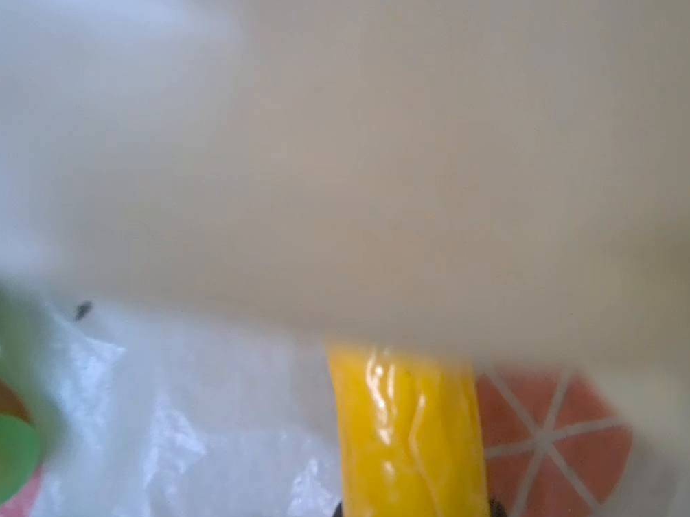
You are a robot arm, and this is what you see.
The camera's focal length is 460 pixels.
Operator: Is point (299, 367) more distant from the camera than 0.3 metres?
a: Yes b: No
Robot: b
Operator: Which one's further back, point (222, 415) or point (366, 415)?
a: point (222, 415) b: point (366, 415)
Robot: a
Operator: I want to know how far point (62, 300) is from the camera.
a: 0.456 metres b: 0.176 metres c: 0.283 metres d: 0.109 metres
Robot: d
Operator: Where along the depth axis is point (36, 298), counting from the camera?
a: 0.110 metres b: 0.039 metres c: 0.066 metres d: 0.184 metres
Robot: a
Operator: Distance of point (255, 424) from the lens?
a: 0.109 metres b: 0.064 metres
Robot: a
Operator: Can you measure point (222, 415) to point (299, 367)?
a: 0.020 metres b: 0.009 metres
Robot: a
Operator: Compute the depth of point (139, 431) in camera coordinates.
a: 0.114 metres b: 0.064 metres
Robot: a
